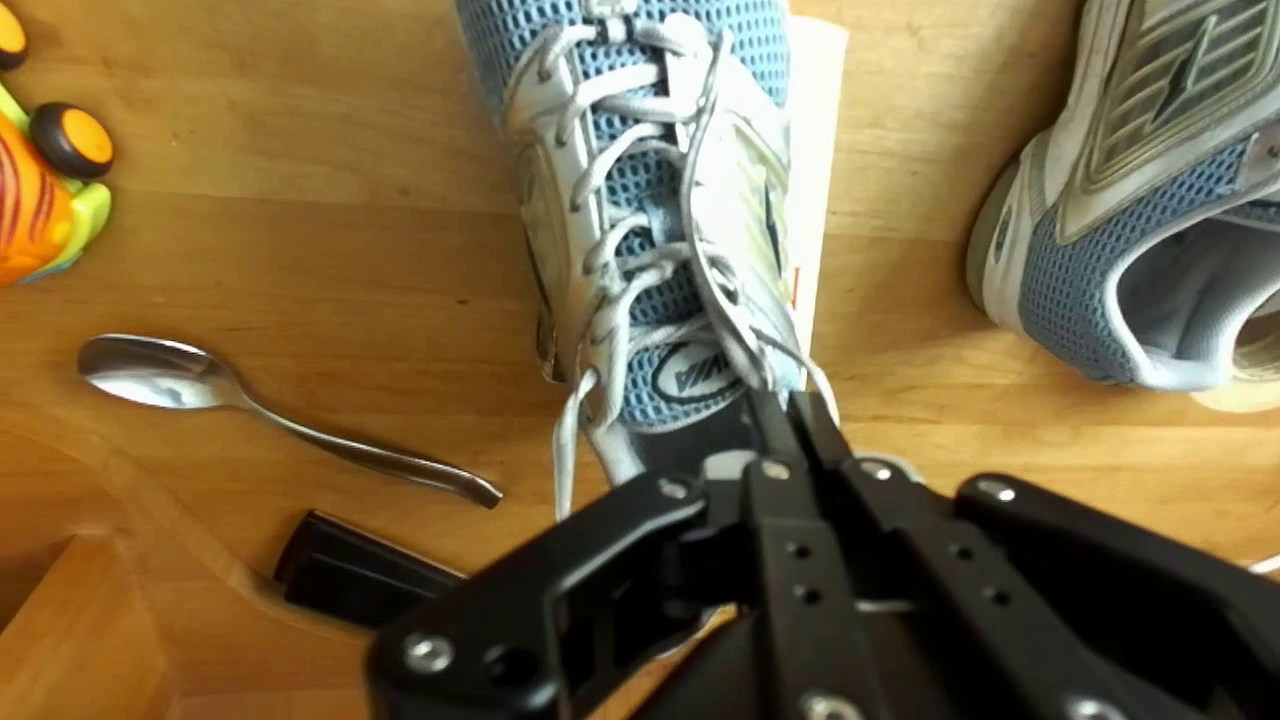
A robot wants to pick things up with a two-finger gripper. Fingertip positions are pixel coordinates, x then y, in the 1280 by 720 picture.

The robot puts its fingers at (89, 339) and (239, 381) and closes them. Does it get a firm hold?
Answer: No

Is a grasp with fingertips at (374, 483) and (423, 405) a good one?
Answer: No

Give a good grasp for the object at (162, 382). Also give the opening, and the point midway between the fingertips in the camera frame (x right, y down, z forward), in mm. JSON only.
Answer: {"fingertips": [[180, 416], [217, 324]], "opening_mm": 60, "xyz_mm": [-214, 4, 352]}

